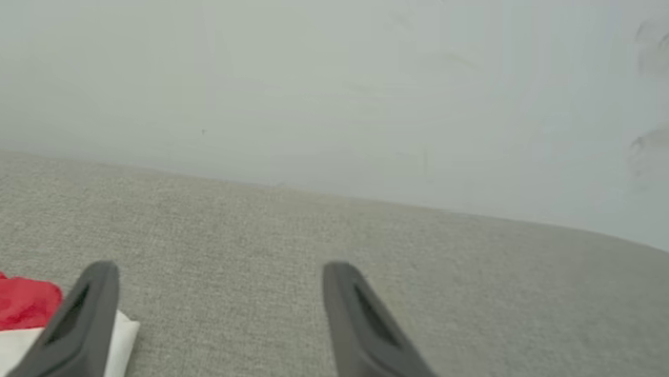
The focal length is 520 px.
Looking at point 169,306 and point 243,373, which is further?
point 169,306

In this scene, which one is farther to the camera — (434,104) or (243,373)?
(434,104)

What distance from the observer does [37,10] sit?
1.597 ft

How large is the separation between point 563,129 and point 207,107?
0.350 m

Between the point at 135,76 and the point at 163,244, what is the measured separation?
0.983 ft

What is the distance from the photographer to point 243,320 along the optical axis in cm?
24.4

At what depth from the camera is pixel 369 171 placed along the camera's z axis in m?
0.578

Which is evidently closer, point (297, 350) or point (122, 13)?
point (297, 350)

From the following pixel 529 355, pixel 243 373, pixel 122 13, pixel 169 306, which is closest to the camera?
pixel 243 373

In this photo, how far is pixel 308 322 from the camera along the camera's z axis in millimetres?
254

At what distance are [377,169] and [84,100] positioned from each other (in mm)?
323

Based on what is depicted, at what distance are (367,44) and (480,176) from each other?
18.2 cm

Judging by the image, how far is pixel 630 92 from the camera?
55.3 cm

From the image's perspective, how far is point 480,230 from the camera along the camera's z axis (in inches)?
15.42

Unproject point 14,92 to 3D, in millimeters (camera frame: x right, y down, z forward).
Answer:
(-348, -111, 520)

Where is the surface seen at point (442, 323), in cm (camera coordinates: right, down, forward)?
(5.5, 7.0, 27.8)

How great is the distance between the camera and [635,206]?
1.987 feet

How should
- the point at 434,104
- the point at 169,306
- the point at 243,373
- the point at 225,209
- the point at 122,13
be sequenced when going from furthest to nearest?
the point at 434,104 > the point at 122,13 > the point at 225,209 > the point at 169,306 > the point at 243,373

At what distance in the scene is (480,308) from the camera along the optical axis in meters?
0.299

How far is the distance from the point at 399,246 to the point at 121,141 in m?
0.357

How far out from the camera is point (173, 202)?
1.120 ft

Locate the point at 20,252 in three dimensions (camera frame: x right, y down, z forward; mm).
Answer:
(-169, 33, 251)

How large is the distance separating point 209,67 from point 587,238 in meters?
0.360
